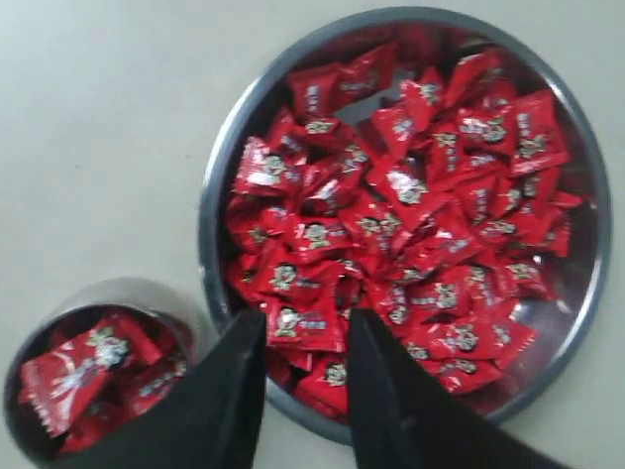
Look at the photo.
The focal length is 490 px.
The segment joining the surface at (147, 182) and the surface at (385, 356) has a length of 21cm.
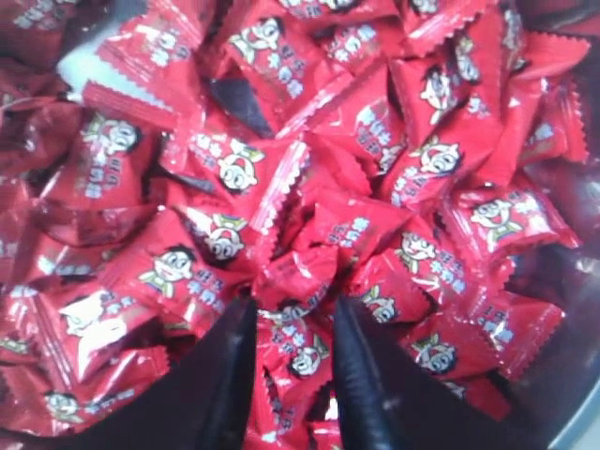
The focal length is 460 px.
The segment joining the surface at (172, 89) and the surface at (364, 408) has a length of 10cm.
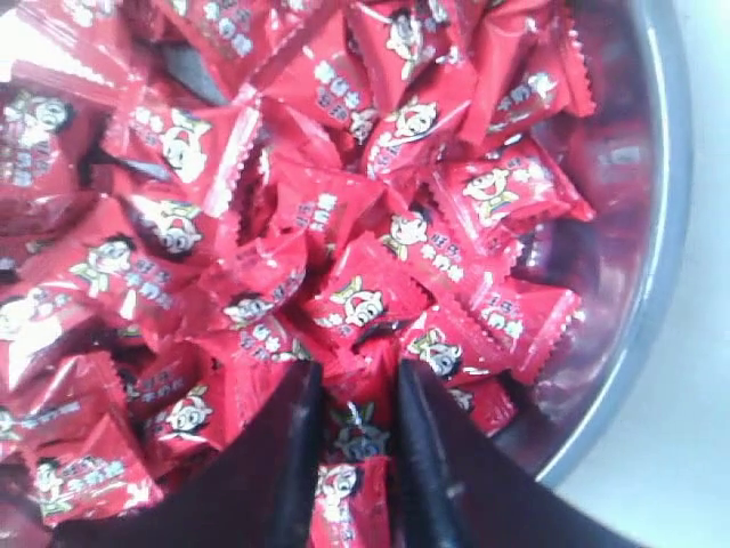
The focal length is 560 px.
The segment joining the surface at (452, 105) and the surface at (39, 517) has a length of 17cm.
